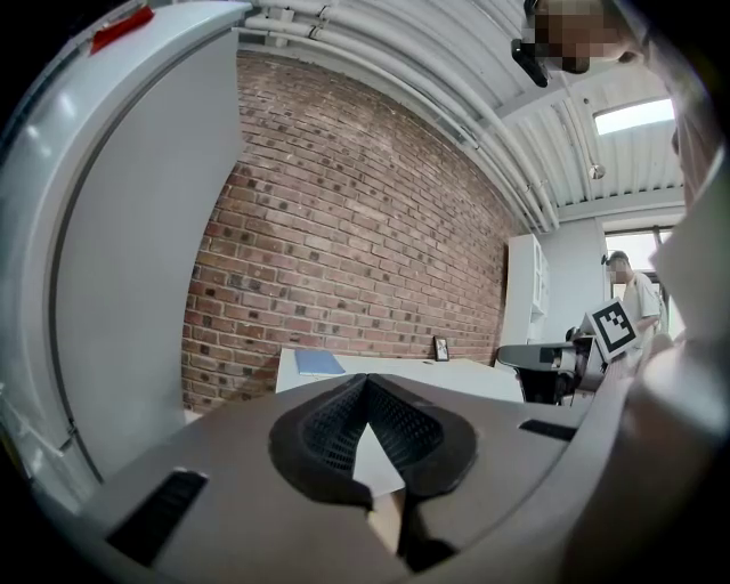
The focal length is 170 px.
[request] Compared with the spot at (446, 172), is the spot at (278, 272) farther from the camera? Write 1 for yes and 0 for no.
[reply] 0
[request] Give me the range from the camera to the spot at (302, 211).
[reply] Approximately 68.1 centimeters
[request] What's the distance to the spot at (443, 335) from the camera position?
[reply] Approximately 104.6 centimeters
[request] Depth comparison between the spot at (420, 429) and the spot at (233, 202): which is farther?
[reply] The spot at (233, 202)
